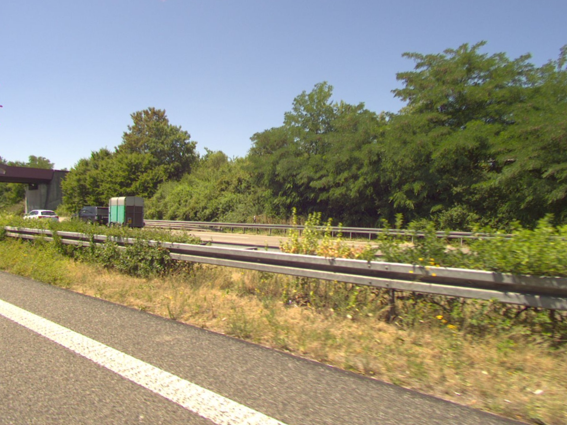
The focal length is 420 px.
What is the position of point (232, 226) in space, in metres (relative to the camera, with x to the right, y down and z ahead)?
(-4.12, 1.09, 33.47)

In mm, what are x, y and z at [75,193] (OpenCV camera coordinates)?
(-29896, -2627, 58149)

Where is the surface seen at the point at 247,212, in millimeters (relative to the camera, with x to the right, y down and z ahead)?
(-3153, -40, 36136)

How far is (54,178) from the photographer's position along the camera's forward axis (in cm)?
6249

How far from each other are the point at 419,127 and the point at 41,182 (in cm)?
5719

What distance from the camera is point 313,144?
36227 millimetres

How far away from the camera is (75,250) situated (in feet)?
33.0

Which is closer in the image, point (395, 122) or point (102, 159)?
point (395, 122)

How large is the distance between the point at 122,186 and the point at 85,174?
673 cm

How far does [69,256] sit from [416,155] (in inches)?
819

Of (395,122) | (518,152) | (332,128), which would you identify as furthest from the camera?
(332,128)

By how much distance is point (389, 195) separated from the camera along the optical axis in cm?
2740

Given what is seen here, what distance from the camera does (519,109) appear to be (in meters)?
25.3

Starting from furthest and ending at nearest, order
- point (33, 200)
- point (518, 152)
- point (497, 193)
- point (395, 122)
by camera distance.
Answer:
point (33, 200) → point (395, 122) → point (497, 193) → point (518, 152)

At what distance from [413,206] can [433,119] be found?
19.7 feet

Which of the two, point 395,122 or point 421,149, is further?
point 395,122

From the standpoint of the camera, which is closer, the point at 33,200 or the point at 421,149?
the point at 421,149

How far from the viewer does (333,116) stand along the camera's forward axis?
32380mm

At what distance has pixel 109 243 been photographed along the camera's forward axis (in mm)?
8926

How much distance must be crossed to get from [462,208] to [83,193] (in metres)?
49.2

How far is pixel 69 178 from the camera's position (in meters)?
58.1

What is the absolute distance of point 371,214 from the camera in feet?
97.8

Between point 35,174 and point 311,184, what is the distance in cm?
5019
